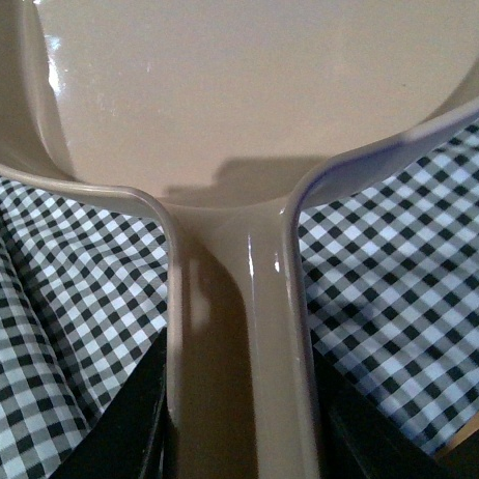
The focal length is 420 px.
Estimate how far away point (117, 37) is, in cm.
19.9
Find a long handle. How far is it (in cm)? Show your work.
Pixel: (241, 394)
Opposite edges: (168, 356), (309, 348)
Span in the image = √((309 − 168)² + (356 − 348)²) = 141 px
Actual span ≈ 2.8 cm
Depth = focal length × actual span ÷ span in the image = 420 × 2.8 ÷ 141 = 8.3 cm
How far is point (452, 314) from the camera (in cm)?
32.0
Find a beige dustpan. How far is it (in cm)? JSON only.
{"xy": [231, 114], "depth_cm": 17.4}
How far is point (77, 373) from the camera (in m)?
0.362
